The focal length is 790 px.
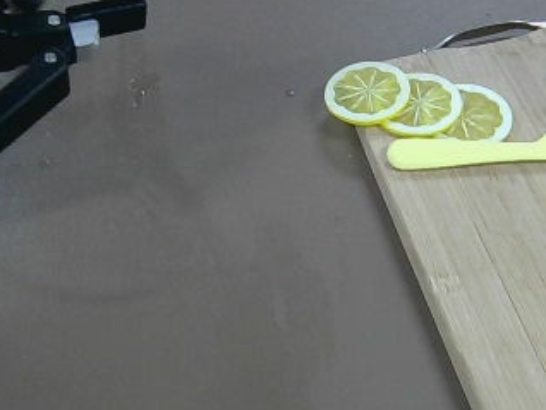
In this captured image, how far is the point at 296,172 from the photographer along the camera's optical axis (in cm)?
53.6

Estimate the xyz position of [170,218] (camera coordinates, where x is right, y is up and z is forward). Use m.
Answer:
(-0.067, -0.009, 0.518)

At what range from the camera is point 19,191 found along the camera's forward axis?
53.7cm

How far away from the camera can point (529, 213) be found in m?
0.489

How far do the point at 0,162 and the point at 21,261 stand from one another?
8.8 centimetres

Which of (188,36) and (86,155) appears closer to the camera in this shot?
(86,155)

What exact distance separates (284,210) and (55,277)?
0.495ft

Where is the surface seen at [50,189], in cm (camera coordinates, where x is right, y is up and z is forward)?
(-15.0, 1.0, 53.7)

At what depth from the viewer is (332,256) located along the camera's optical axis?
0.495 m

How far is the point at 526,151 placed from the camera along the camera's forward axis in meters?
0.508

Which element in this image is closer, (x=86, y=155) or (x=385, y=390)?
(x=385, y=390)

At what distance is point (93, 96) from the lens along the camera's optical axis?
0.587m

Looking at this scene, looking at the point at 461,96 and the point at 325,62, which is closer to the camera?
the point at 461,96

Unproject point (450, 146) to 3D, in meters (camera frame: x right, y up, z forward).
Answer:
(0.114, 0.037, 0.513)

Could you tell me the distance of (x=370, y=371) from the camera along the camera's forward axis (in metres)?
0.449

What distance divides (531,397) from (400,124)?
0.647ft

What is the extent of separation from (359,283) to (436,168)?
0.306 feet

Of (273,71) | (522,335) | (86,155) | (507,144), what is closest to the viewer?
(522,335)

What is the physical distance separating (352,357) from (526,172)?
0.549 ft

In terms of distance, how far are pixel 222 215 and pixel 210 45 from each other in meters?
0.162

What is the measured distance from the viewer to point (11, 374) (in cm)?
45.6

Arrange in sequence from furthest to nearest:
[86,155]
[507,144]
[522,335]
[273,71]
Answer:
[273,71] > [86,155] > [507,144] > [522,335]

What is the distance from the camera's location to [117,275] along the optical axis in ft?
1.621
